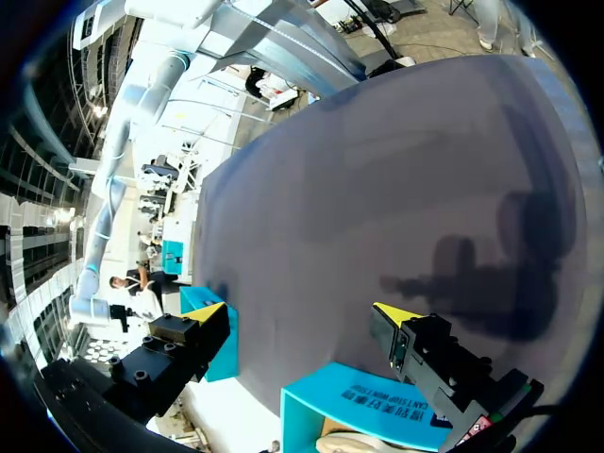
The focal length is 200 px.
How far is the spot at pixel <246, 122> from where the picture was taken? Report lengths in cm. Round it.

The photo places the spot at pixel <246, 122> at a depth of 268 cm.

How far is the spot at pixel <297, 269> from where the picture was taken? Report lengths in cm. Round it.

The photo places the spot at pixel <297, 269> at a depth of 46 cm.

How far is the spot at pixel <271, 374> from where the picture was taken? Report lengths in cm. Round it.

The photo places the spot at pixel <271, 374> at a depth of 48 cm.

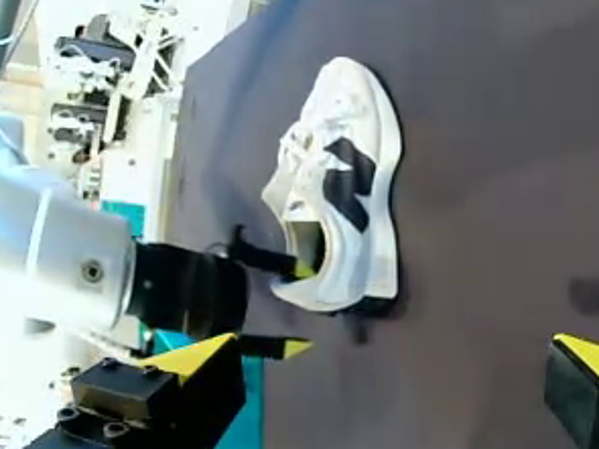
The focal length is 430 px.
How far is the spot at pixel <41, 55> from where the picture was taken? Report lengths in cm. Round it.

The photo places the spot at pixel <41, 55> at a depth of 464 cm.

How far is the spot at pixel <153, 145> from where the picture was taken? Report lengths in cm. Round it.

The photo places the spot at pixel <153, 145> at a depth of 196 cm.

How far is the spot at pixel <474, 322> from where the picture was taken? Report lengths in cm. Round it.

The photo places the spot at pixel <474, 322> at a depth of 36 cm.

